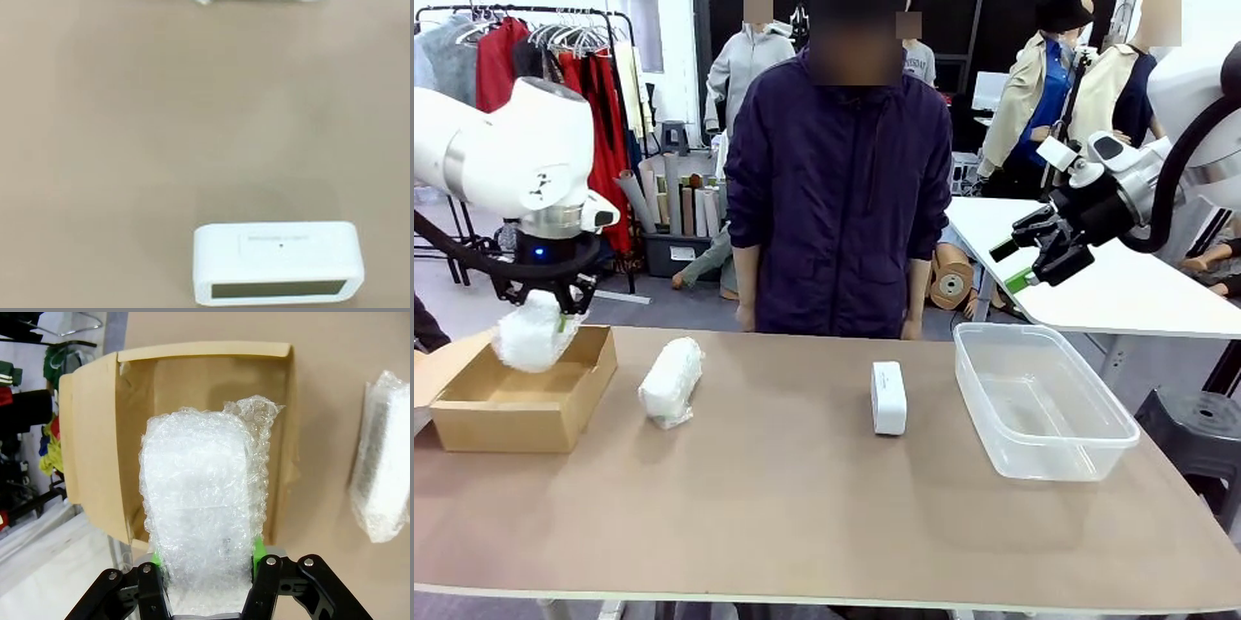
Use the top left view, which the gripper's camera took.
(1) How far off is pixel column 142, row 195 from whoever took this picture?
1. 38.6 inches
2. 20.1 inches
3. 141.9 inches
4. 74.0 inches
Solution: 2
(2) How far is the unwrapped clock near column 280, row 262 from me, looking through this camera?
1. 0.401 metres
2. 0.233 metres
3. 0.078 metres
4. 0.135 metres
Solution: 1
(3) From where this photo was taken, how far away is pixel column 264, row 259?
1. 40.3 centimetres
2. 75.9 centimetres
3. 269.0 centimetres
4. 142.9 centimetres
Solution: 1
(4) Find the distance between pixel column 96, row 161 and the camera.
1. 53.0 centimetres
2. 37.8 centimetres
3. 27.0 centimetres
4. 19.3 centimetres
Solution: 1
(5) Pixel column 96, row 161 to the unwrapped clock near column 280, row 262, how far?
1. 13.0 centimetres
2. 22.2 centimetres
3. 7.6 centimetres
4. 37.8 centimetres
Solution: 2
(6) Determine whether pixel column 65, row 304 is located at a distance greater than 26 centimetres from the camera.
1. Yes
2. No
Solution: 1
